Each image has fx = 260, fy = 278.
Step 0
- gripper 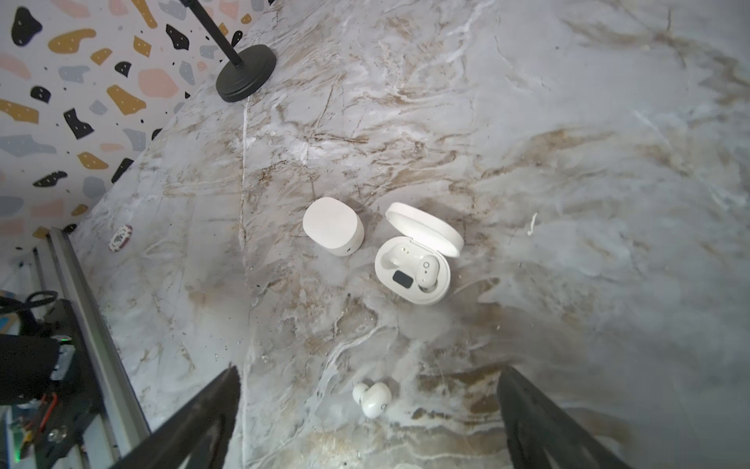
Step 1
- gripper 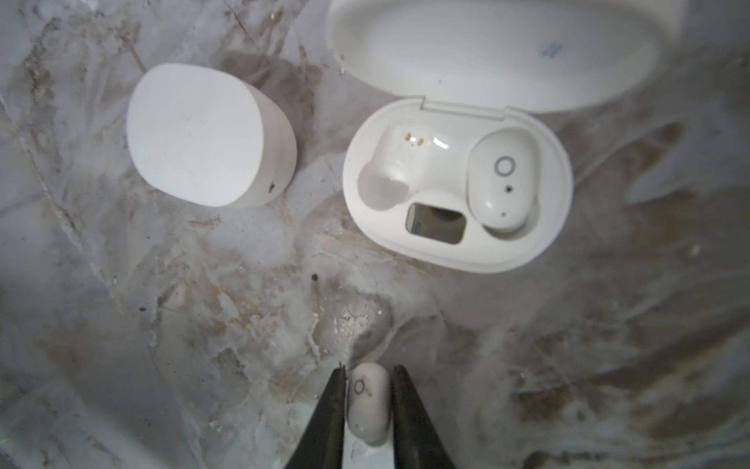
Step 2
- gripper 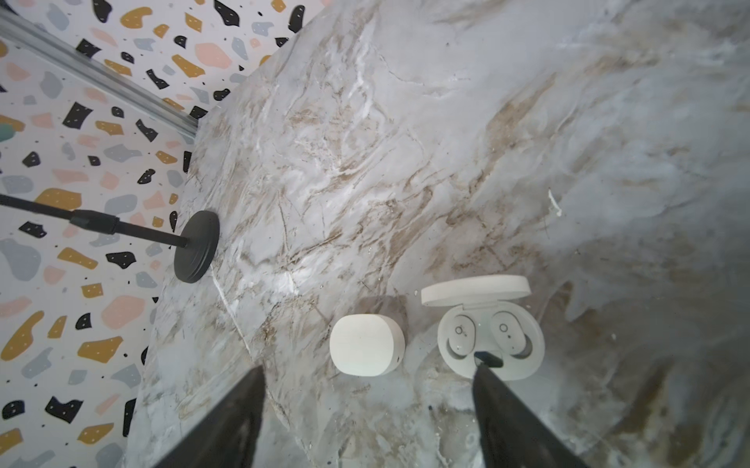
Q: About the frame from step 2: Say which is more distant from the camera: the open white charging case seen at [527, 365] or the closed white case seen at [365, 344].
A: the closed white case
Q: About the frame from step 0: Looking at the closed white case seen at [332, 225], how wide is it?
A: 40 mm
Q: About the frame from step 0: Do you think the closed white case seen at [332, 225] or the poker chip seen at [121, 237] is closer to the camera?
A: the closed white case
